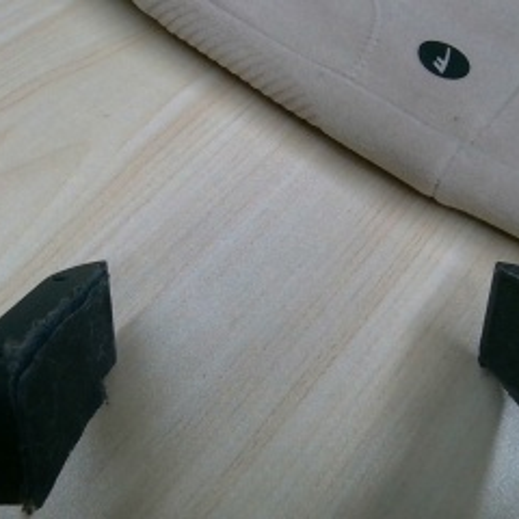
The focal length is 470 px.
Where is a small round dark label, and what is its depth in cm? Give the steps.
Location: (444, 59)
Endpoints: (419, 48), (468, 72)
Apparent span = √((468 − 419)² + (72 − 48)²) = 55 px
Physical span ≈ 1.5 cm
Distance = focal length × physical span / apparent span = 470 × 1.5 / 55 = 12.8 cm
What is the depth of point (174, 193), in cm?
12.5
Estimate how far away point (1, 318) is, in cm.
7.0
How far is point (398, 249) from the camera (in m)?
0.118
